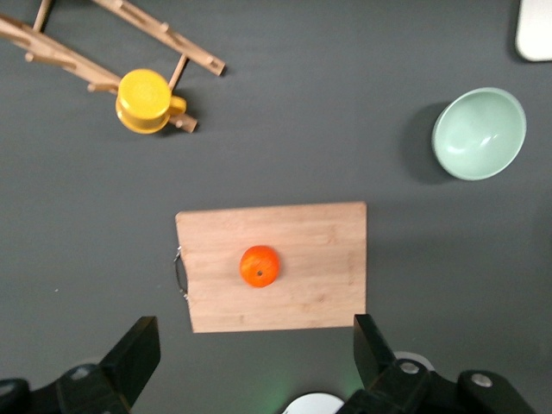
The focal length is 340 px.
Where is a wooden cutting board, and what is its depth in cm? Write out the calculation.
Position in the image: (319, 239)
Edges: (185, 273), (365, 263)
Apparent span = √((365 − 185)² + (273 − 263)²) = 180 px
Physical span ≈ 32.7 cm
Distance from the camera = focal length × physical span ÷ apparent span = 340 × 32.7 ÷ 180 = 61.8 cm
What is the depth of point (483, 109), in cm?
52.2
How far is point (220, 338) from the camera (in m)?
0.657
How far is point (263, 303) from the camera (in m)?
0.625
